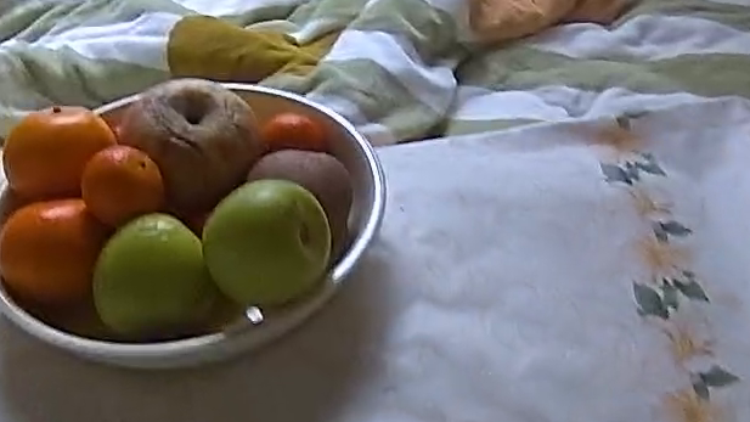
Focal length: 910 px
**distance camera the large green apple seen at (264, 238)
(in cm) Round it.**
35 centimeters

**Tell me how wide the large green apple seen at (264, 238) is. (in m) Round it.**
0.05 meters

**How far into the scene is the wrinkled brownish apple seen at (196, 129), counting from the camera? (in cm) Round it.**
40 centimeters

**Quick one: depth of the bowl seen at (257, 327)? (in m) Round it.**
0.36 meters

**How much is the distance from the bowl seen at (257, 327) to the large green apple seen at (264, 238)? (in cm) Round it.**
4 centimeters

